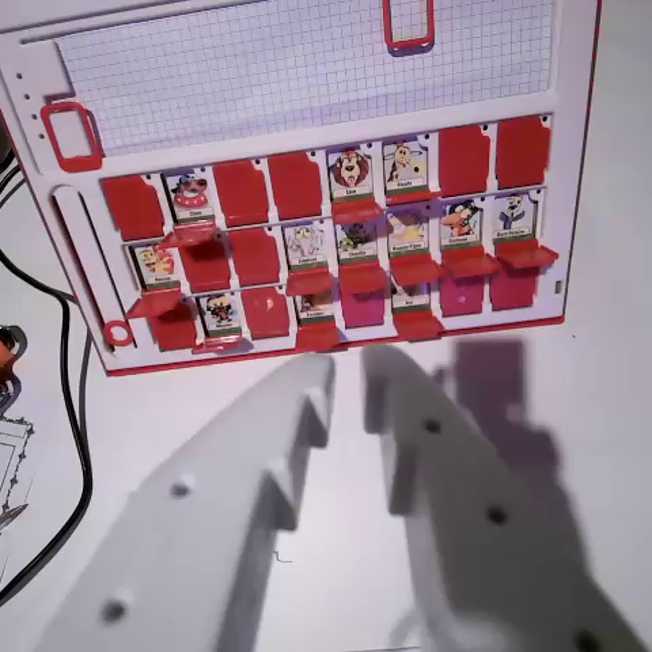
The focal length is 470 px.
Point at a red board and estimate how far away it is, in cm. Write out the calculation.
Pixel: (33, 82)
Edge pixels: (30, 186), (577, 186)
Size in pixels = 577 - 30 = 547 px
Physical size ≈ 30.5 cm
Distance from the camera = focal length * physical size / size in pixels = 470 * 30.5 / 547 = 26.2 cm
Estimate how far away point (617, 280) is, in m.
0.317
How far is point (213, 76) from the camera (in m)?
0.240
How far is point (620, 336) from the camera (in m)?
0.306
